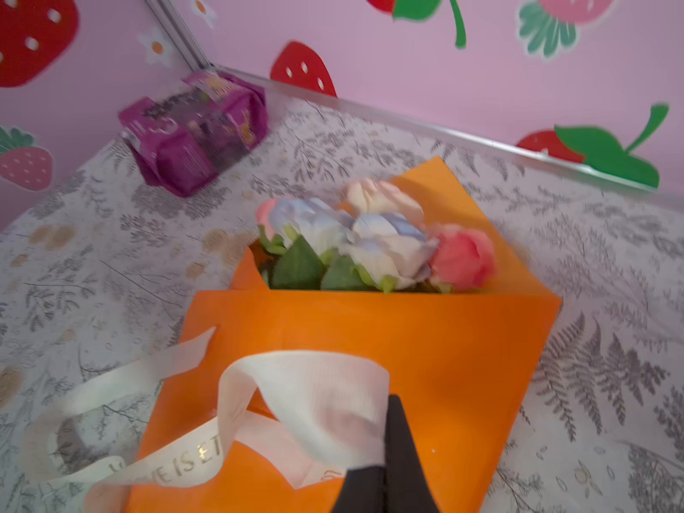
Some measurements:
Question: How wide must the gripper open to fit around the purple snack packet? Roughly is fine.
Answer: 119 mm.

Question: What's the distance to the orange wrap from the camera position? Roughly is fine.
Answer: 197 mm.

